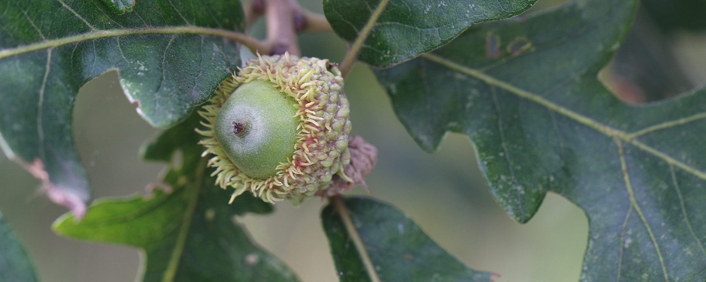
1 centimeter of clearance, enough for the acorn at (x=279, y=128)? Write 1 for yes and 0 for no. 0
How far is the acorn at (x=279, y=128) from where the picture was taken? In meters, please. Around 0.136 meters.
